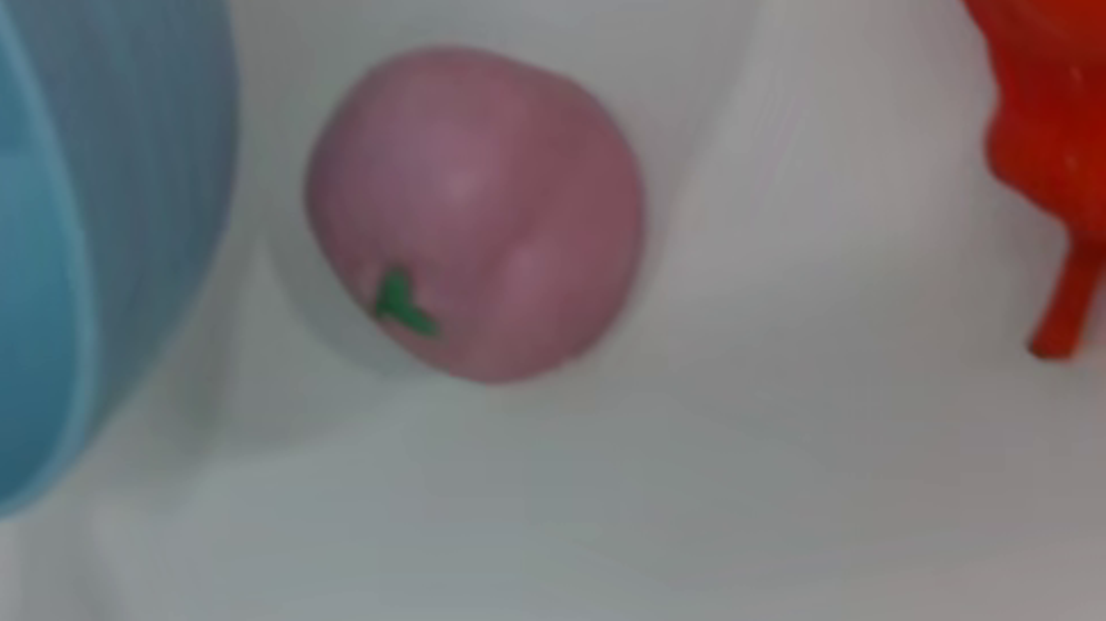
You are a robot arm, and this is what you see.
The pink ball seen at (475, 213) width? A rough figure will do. My estimate is 6 cm.
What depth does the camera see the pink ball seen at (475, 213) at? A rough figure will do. It's roughly 24 cm from the lens.
